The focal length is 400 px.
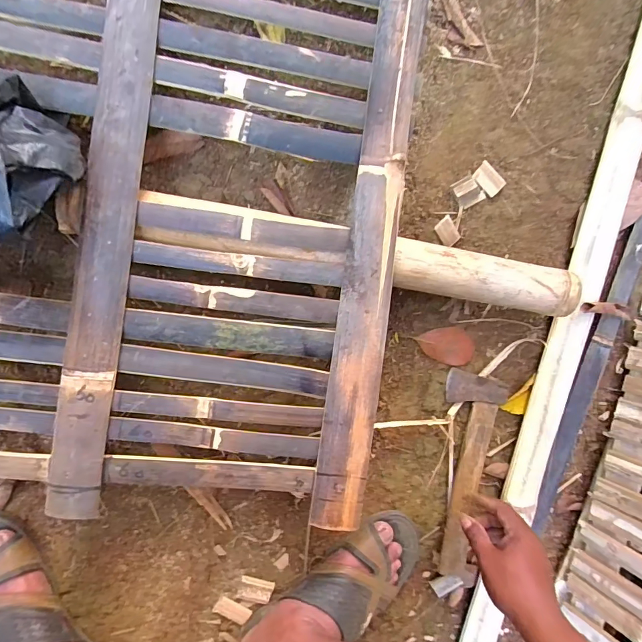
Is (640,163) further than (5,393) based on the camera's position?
Yes

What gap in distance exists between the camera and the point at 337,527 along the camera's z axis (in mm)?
429

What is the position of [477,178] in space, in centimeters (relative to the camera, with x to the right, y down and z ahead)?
(20.2, -18.3, 52.2)

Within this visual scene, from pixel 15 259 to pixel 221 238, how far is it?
0.244 meters

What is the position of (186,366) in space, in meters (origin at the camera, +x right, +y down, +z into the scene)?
(-0.143, 0.049, 0.433)

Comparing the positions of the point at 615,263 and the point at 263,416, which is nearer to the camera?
the point at 263,416

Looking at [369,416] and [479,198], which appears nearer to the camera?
[369,416]

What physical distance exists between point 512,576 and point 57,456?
0.492 metres

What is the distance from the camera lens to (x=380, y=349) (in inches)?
17.21

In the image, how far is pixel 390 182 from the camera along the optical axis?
0.436m

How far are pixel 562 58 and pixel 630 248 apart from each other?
266mm

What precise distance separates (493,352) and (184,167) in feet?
1.550

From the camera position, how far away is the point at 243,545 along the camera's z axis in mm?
528

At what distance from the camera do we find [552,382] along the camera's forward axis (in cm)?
56.1

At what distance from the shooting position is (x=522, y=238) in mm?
550

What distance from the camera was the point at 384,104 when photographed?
1.423 ft

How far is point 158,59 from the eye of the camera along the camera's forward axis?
1.362 ft

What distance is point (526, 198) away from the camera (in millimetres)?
538

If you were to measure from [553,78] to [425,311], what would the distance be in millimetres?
345

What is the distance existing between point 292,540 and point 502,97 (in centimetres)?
64.5

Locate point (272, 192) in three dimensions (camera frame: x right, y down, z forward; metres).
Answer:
(-0.059, -0.155, 0.489)
